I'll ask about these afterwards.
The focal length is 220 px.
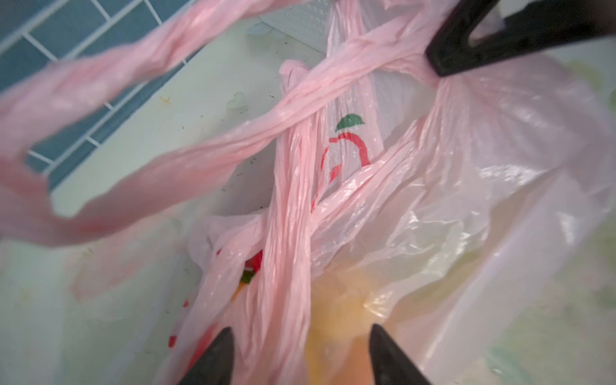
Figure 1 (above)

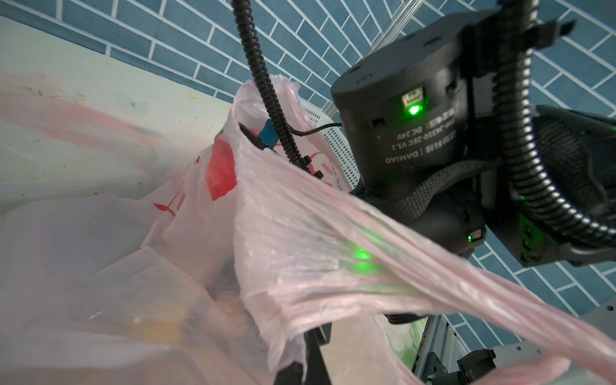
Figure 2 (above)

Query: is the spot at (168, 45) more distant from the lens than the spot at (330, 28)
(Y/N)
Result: N.
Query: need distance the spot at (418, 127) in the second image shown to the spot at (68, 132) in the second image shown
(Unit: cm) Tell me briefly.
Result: They're about 38.1 cm apart.
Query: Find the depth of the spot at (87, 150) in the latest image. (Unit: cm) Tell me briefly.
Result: The spot at (87, 150) in the latest image sits about 26.5 cm away.
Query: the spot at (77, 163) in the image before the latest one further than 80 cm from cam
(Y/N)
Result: N.
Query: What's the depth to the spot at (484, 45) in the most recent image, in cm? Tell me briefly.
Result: Approximately 7.2 cm.
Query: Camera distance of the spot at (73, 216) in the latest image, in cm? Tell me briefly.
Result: 21.7 cm or so.
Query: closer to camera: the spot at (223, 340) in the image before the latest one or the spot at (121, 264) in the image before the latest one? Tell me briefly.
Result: The closer one is the spot at (223, 340) in the image before the latest one.
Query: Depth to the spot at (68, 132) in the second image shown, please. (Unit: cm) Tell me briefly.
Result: Looks like 26.4 cm.
